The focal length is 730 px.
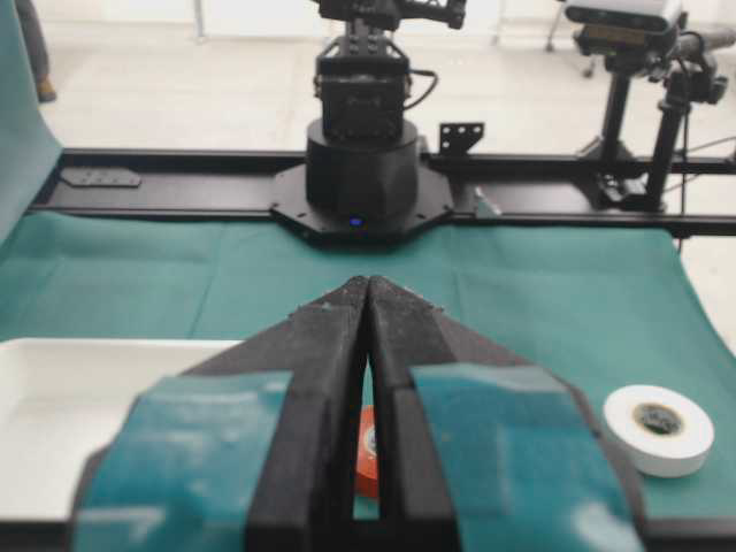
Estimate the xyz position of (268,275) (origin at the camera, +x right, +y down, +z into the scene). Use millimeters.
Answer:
(-89, 5, 729)

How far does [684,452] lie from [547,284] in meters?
0.250

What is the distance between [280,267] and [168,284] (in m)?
0.111

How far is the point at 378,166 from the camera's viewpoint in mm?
767

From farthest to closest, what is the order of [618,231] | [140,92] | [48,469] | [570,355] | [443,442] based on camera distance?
[140,92] > [618,231] > [570,355] > [48,469] > [443,442]

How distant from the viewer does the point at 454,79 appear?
12.974 feet

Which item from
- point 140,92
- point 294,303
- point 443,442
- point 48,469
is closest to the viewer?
point 443,442

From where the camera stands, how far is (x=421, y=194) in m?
0.849

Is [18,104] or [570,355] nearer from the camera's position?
[570,355]

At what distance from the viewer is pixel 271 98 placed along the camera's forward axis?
371.9 centimetres

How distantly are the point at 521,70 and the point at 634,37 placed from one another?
11.772ft

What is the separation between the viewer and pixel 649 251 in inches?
30.91

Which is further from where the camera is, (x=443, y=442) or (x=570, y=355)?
(x=570, y=355)

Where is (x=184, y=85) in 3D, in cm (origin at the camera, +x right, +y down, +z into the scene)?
(-92.5, -98.4, 389.7)

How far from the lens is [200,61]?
14.102ft

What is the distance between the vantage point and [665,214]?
0.848 metres

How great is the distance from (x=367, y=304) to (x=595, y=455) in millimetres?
77

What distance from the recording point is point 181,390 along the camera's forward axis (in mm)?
92

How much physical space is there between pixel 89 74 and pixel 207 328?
3.831 meters

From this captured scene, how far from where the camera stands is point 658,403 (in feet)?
1.815

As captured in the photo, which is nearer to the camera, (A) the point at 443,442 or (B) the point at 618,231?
(A) the point at 443,442

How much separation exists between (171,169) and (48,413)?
472mm

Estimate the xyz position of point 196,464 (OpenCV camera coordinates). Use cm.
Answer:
(-1.7, 2.0, 7.7)
